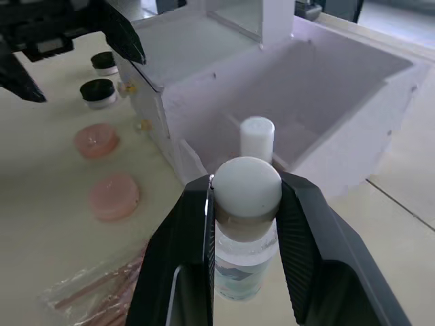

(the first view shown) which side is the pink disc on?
Left
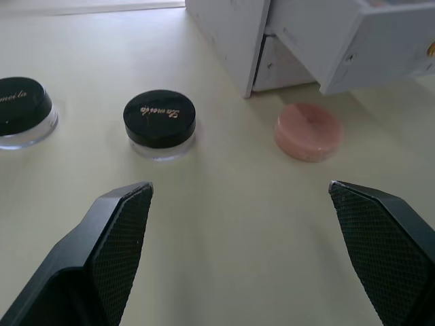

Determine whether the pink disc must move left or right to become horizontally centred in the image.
Left
